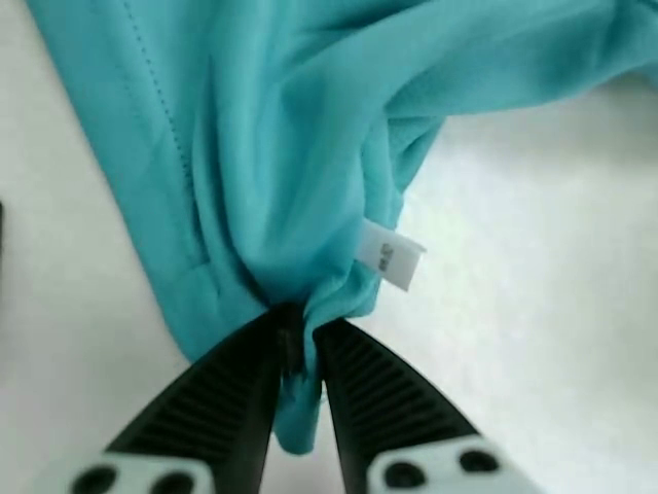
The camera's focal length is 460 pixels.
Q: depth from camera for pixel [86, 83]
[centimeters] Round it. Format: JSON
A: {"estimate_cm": 12}
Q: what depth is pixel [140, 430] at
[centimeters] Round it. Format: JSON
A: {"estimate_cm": 8}
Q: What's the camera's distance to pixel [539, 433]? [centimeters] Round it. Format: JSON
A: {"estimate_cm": 13}
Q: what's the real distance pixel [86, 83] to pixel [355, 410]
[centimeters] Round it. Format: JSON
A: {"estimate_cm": 10}
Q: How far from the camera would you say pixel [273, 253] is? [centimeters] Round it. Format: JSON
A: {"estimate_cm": 12}
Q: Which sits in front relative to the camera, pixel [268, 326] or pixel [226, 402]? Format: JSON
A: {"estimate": "pixel [226, 402]"}
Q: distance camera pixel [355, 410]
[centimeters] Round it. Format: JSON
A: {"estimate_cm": 9}
